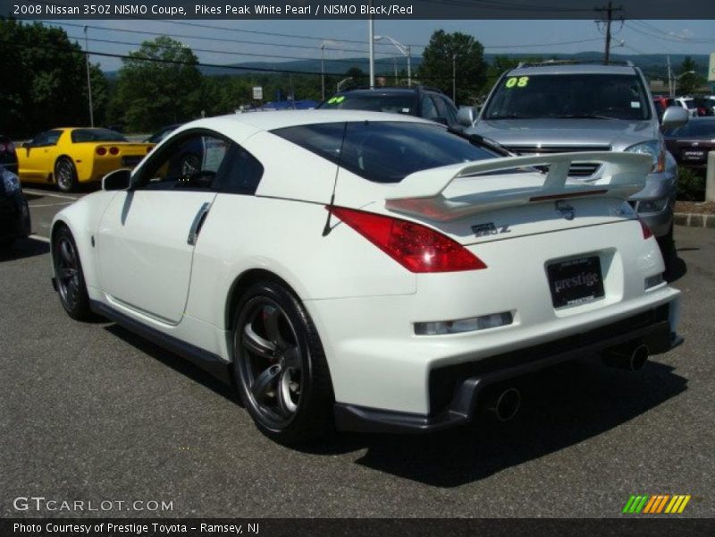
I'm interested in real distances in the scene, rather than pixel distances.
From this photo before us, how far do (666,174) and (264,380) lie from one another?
4562 mm

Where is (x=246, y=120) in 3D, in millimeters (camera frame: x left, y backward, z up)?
(590, -4234, 784)

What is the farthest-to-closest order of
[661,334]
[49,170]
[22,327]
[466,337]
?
1. [49,170]
2. [22,327]
3. [661,334]
4. [466,337]

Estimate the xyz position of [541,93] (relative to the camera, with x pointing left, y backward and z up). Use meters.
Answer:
(-1.93, -8.40, 1.84)

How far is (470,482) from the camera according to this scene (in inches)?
129

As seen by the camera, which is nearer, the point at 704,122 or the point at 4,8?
the point at 704,122

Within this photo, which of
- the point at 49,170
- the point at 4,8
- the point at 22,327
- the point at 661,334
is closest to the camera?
the point at 661,334

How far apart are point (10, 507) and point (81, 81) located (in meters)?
81.5

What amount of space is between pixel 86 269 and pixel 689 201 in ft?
30.5

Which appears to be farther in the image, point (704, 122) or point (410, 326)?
point (704, 122)

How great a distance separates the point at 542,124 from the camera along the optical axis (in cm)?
757

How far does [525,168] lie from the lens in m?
4.23

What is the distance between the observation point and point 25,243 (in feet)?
32.2

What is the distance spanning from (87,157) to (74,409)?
42.9 feet

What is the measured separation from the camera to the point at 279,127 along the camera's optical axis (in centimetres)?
406

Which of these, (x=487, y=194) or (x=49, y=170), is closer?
(x=487, y=194)

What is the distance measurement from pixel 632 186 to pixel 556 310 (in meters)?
0.86

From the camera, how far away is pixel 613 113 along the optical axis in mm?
7980

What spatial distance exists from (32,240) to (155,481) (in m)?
7.61

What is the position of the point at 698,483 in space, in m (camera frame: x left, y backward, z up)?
(-1.37, -3.20, -0.86)

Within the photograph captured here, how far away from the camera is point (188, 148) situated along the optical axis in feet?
15.6

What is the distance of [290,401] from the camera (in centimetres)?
358

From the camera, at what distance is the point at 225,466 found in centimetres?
347
